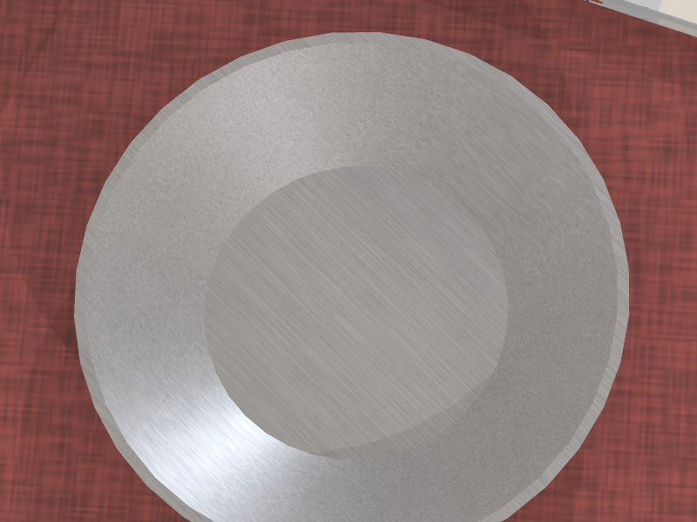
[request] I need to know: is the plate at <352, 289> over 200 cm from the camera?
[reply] no
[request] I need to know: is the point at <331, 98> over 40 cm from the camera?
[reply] yes
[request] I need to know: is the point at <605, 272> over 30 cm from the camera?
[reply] yes
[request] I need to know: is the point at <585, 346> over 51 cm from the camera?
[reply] yes
